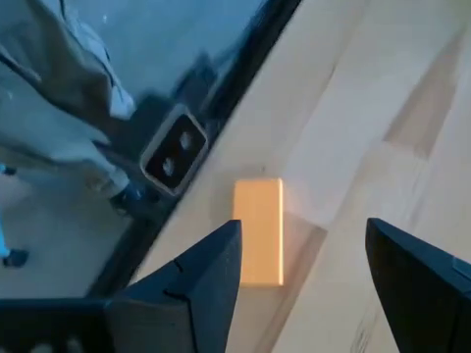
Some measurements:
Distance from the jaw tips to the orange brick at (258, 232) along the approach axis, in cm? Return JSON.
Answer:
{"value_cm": 6.9}
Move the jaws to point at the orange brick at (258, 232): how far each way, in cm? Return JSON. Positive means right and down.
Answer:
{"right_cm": -2.1, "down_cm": 4.1}
